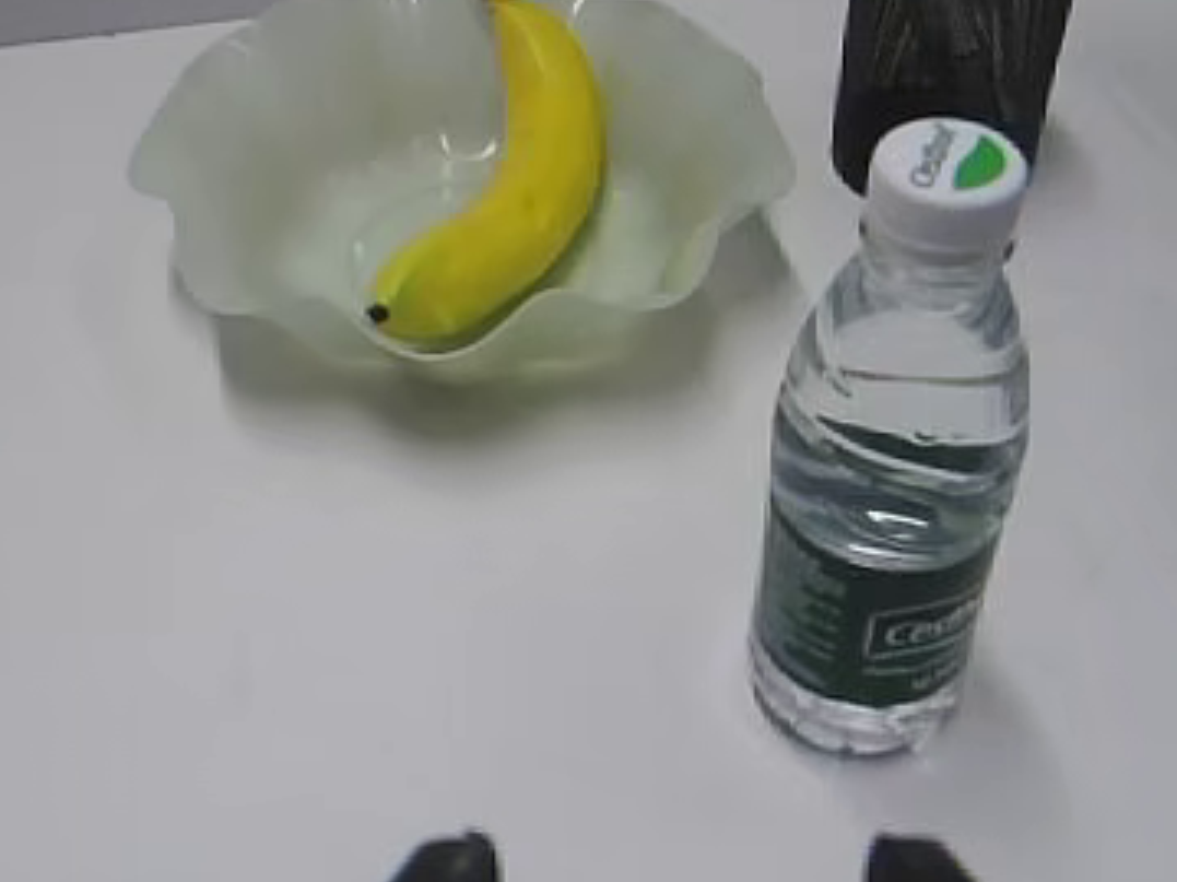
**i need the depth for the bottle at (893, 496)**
36.3 centimeters

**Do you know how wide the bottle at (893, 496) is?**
5.6 centimeters

